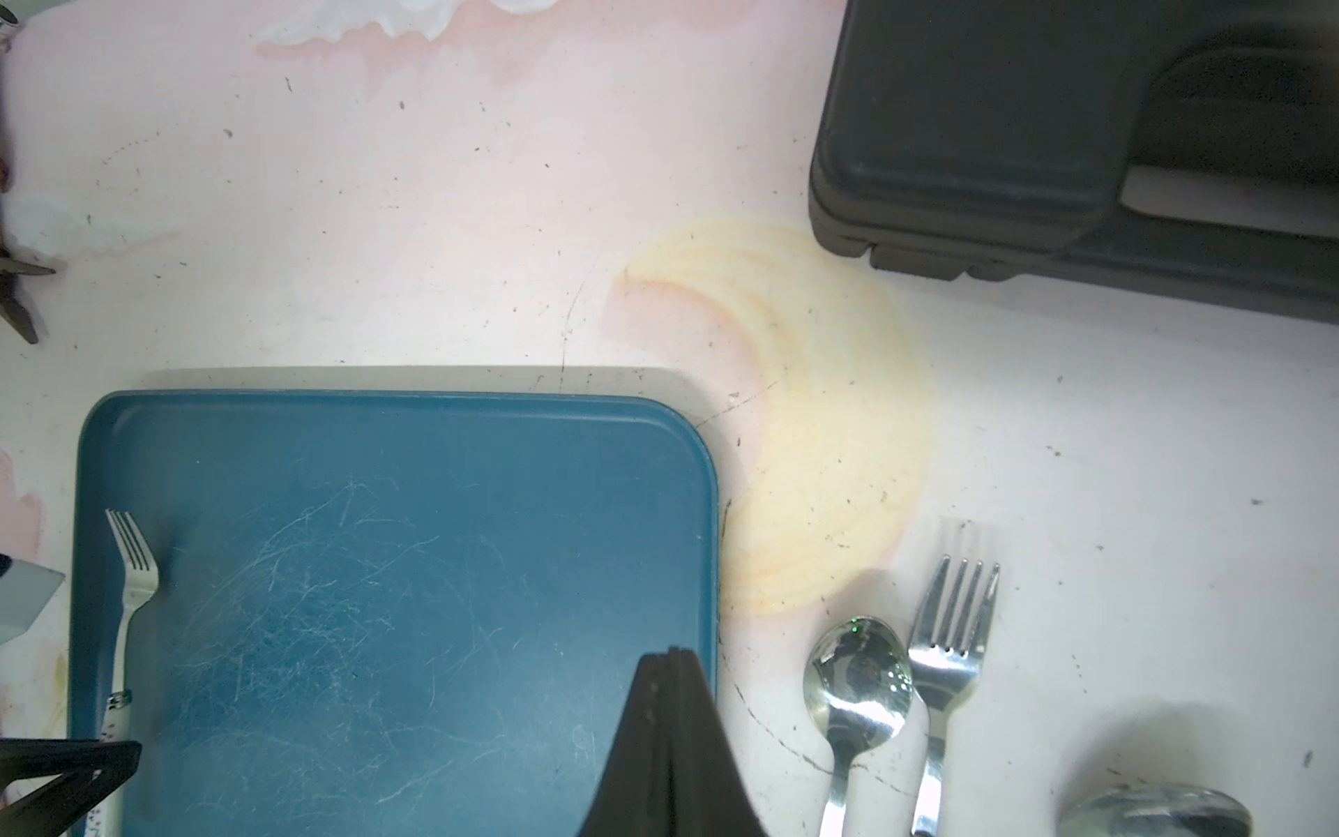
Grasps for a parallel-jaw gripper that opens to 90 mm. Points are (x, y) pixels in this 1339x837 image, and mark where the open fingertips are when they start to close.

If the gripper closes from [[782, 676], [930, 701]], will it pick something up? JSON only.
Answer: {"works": true}

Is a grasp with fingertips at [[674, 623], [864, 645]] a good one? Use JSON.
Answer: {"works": false, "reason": "finger_hits_object"}

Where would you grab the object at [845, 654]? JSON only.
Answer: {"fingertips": [[776, 677], [938, 698]]}

